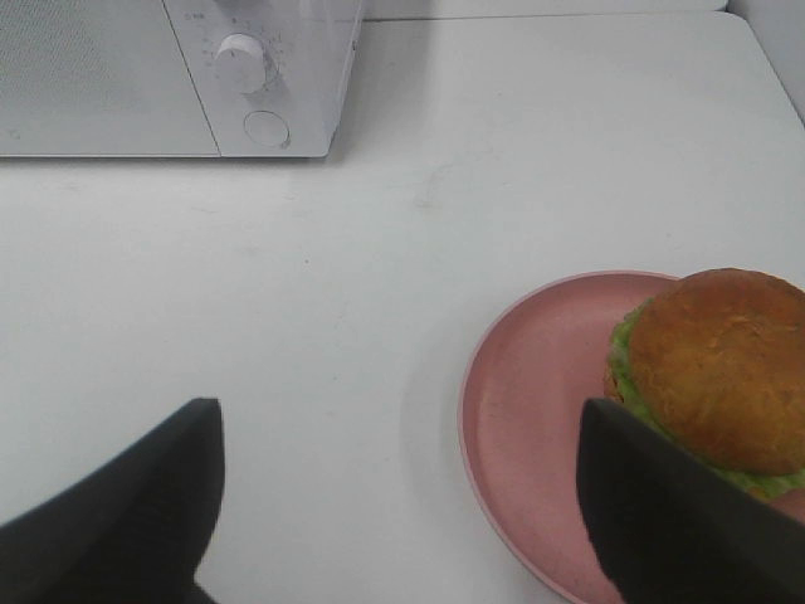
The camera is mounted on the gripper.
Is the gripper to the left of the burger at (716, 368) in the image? yes
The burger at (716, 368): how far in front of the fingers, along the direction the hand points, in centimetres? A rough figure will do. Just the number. 14
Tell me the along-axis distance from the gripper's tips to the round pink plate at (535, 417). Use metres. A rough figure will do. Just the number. 0.22
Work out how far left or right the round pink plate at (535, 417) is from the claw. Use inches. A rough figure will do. right by 3
